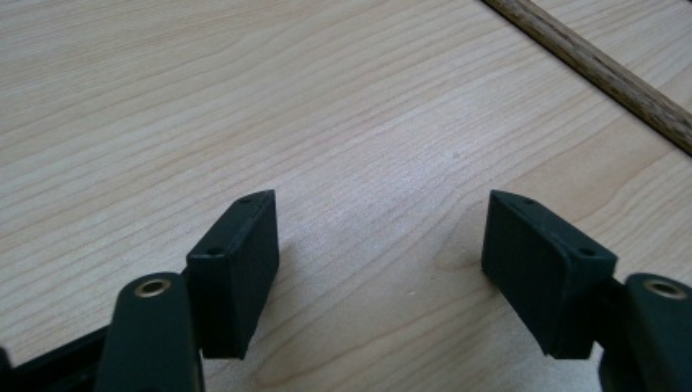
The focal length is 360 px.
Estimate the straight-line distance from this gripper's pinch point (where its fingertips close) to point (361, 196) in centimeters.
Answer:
1.1

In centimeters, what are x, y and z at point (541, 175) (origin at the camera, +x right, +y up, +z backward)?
(6.9, 0.7, -12.4)

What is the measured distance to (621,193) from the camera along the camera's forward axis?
12.1 centimetres

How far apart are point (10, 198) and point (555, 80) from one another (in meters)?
0.210

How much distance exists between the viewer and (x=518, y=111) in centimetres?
13.9

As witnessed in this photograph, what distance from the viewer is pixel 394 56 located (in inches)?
6.09

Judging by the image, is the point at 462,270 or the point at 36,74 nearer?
the point at 462,270

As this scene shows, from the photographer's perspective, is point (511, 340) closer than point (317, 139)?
Yes

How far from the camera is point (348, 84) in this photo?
5.77 inches

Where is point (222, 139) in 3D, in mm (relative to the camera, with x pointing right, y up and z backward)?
(-46, 21, -132)

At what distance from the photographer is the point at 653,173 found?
0.125m

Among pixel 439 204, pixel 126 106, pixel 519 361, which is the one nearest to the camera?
pixel 519 361

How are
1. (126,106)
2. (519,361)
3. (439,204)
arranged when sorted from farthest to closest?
1. (126,106)
2. (439,204)
3. (519,361)

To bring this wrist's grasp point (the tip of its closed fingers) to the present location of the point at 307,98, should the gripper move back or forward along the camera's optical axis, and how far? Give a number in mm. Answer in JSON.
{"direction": "forward", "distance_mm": 29}

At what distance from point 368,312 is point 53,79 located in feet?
0.529

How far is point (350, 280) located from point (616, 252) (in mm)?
84

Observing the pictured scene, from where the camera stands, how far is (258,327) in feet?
0.326

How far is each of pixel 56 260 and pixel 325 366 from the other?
0.089 m

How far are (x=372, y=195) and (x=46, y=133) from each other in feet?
0.414

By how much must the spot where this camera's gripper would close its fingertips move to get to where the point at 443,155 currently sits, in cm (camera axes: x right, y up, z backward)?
(2.6, 2.2, -1.5)

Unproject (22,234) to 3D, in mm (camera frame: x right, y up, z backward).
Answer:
(-104, -12, -113)

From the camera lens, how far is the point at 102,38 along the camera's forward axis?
6.37 inches

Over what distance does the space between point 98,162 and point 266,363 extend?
0.311 feet

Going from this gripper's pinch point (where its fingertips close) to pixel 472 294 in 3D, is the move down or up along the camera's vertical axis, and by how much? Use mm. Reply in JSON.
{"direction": "down", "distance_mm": 21}

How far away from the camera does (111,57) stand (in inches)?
6.10

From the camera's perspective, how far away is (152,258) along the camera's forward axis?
10.9cm
